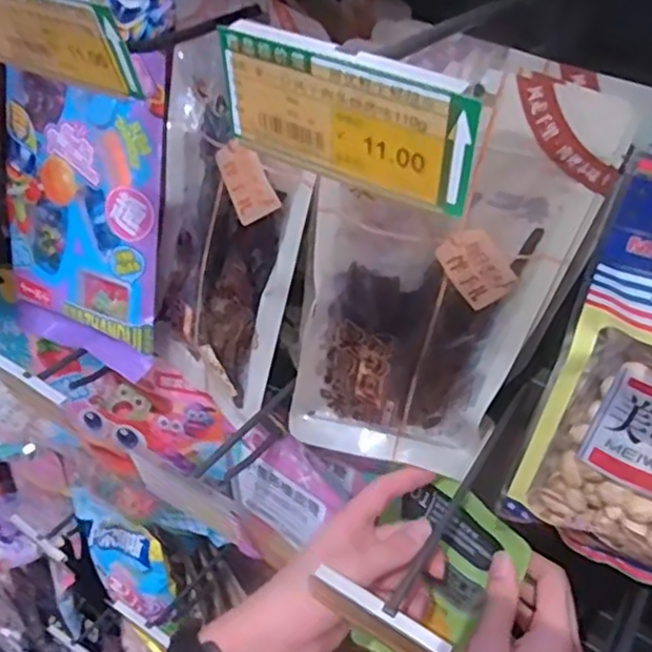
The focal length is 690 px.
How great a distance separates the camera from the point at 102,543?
81.5 cm

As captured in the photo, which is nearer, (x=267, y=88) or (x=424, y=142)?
(x=424, y=142)

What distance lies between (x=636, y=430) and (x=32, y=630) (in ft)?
4.409

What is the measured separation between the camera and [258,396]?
47.2cm

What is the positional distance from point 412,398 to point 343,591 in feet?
0.402

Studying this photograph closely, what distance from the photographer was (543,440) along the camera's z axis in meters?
0.335

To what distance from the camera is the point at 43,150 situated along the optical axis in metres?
0.495

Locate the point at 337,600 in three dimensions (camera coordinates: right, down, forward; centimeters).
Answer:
(0.6, 15.3, 38.6)

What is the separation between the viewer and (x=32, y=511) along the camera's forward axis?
39.49 inches

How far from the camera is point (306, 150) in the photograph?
0.231 m

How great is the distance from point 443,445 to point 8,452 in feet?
1.692

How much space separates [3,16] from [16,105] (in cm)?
22.8

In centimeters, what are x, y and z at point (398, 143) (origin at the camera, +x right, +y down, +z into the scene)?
(2.2, -5.5, 21.0)

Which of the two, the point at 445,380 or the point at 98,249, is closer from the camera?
the point at 445,380

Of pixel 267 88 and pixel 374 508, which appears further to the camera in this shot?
pixel 374 508

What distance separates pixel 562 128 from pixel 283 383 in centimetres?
25.6

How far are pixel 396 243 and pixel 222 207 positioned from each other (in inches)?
4.48

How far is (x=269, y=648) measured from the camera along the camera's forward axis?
1.357 feet

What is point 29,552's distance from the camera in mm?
961

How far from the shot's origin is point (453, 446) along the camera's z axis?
0.476 m

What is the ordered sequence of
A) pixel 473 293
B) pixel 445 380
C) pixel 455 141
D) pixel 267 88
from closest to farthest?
pixel 455 141
pixel 267 88
pixel 473 293
pixel 445 380

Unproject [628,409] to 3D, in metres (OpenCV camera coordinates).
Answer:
(0.128, 0.035, 0.294)

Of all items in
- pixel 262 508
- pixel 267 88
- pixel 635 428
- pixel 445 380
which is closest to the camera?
pixel 267 88
